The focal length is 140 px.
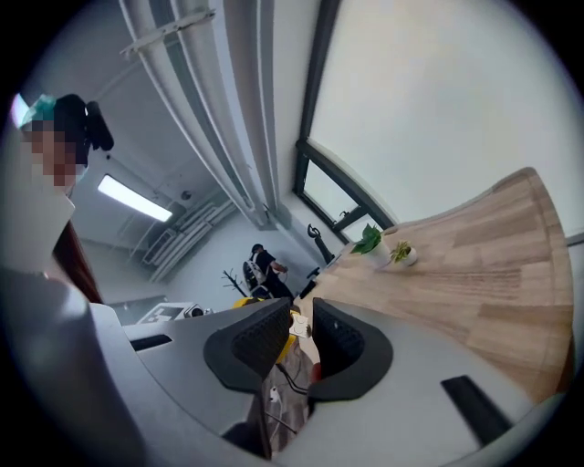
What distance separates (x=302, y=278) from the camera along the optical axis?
2816mm

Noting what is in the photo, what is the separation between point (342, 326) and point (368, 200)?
1248mm

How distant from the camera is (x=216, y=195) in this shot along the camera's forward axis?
110.25 inches

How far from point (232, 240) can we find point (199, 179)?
4.802 ft

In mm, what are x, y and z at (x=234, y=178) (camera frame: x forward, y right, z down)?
(1470, -745, -645)

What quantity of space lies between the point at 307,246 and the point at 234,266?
168.0 centimetres

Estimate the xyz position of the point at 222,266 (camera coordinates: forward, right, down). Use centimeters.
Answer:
(282.4, -171.5, 75.3)

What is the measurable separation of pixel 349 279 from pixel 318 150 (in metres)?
1.133

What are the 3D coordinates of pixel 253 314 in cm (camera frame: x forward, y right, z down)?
(7.9, -2.9, 5.2)

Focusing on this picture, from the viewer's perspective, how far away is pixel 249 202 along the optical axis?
202.9 centimetres

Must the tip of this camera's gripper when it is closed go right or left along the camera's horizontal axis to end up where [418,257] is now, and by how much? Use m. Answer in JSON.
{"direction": "right", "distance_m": 0.401}

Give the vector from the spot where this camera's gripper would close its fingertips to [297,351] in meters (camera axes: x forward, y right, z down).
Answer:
(0.364, 0.000, 0.439)

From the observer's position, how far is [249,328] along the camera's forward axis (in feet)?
0.212

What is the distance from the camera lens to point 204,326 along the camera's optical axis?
0.056 metres

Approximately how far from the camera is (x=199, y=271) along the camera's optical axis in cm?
277.6

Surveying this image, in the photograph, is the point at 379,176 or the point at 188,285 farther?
the point at 188,285

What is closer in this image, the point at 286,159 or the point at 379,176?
the point at 379,176

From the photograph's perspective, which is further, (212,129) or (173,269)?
(173,269)

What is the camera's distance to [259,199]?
2.010 m

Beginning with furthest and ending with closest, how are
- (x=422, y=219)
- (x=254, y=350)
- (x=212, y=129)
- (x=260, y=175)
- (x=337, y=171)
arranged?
(x=260, y=175) → (x=337, y=171) → (x=212, y=129) → (x=422, y=219) → (x=254, y=350)

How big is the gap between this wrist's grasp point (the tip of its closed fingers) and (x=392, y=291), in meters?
0.411

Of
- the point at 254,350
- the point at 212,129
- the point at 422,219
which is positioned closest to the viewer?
the point at 254,350

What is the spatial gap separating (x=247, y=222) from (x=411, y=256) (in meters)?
3.078

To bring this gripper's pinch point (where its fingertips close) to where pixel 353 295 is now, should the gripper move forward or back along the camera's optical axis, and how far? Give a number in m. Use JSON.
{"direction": "forward", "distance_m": 0.427}

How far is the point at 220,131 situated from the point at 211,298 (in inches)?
128.33

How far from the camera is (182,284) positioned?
2.687m

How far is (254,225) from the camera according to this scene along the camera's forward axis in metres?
2.742
